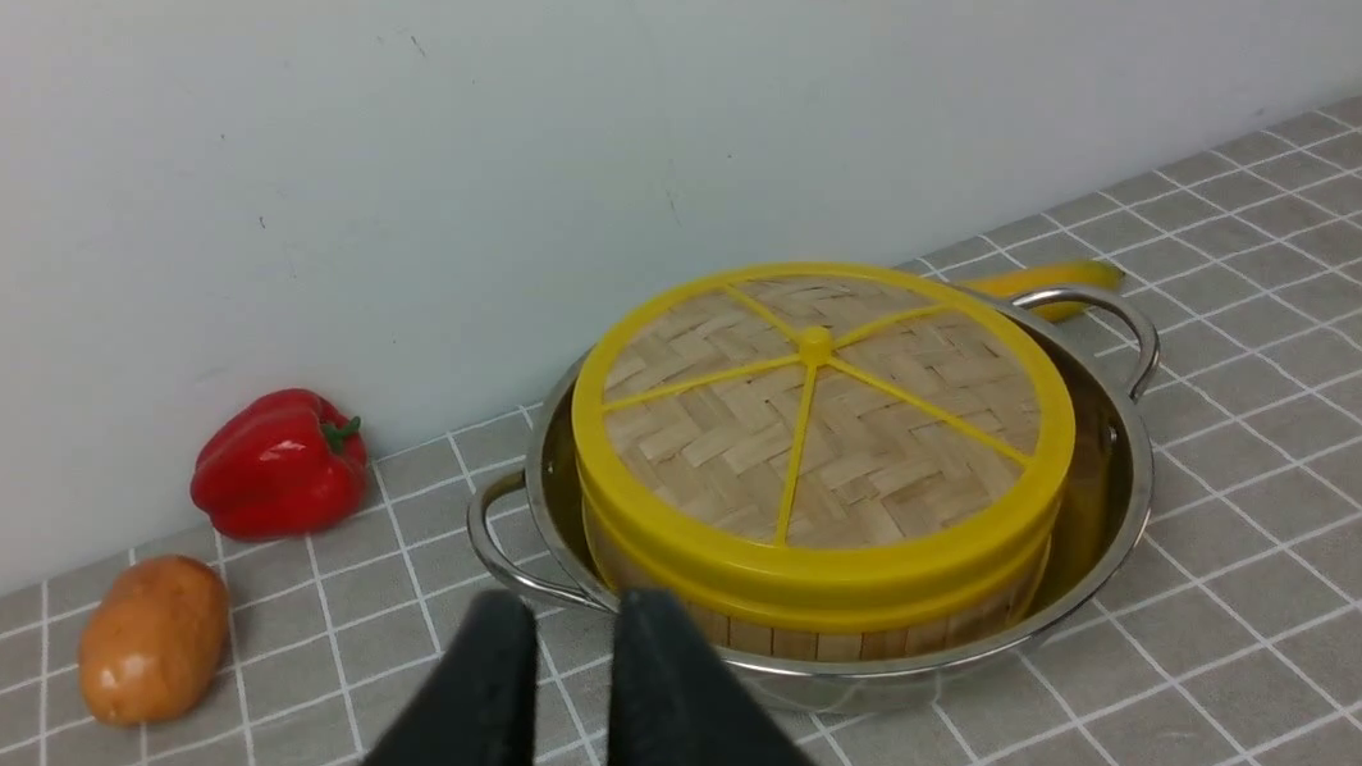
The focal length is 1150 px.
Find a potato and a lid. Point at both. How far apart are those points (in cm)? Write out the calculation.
Potato: pixel (152, 634), depth ~ 53.1 cm
Lid: pixel (846, 369), depth ~ 50.3 cm
Offset in the image plane ~ 33.4 cm
Depth offset = 53.1 - 50.3 = 2.8 cm
Straight-line distance = sqrt(offset in the image plane**2 + depth offset**2) = sqrt(33.4**2 + 2.8**2) = 33.5 cm
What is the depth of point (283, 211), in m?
0.587
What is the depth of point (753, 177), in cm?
68.7
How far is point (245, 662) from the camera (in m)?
0.575
